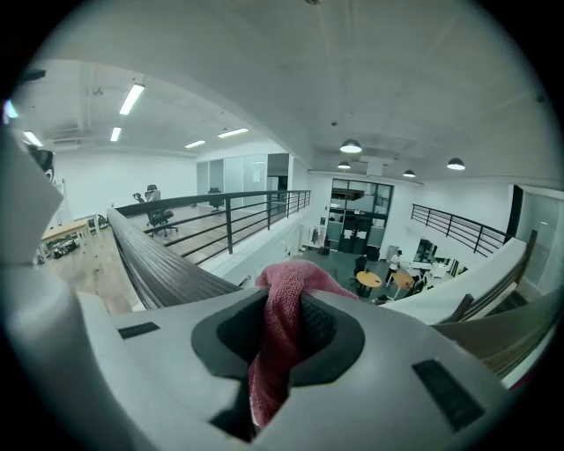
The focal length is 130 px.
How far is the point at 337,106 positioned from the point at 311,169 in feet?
15.656

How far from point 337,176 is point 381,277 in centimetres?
636.8

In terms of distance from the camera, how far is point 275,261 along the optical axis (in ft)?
13.572

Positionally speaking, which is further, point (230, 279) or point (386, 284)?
point (386, 284)

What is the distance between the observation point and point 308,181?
8212 millimetres

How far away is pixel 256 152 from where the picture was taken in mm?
5391

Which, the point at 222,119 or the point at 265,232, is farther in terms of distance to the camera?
the point at 222,119

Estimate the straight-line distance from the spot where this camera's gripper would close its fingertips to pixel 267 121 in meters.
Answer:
2.913

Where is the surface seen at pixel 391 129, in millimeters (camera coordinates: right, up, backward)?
(3890, 3362, -3335)

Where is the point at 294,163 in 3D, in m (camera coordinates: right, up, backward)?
(0.490, 2.427, -5.116)

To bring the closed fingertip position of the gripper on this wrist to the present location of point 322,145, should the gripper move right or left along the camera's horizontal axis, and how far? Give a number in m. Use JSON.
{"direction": "right", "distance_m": 2.155}

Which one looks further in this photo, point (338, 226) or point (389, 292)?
point (338, 226)

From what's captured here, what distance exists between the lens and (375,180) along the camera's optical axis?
6.889m

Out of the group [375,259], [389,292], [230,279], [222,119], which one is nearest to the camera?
[230,279]

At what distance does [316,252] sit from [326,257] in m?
0.851

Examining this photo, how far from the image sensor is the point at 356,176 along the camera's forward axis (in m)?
7.144

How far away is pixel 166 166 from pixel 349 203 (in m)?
10.830

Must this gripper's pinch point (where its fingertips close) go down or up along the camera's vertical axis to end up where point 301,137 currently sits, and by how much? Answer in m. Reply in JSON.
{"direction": "up", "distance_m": 3.228}

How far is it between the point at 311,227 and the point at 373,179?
500.0 cm

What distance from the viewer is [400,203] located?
653.4cm

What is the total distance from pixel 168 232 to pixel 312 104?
551.3 centimetres

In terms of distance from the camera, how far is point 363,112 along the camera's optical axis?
2970 mm

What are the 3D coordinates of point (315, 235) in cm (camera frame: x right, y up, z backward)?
(223.9, -84.9, -878.2)

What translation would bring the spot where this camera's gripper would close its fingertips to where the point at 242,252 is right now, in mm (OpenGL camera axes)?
(-679, -451, -2096)

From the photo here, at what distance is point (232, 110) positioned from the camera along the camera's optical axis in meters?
1.530

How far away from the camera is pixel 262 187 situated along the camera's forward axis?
5638mm

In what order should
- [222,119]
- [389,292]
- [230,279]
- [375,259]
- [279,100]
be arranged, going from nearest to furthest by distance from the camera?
1. [230,279]
2. [279,100]
3. [222,119]
4. [389,292]
5. [375,259]
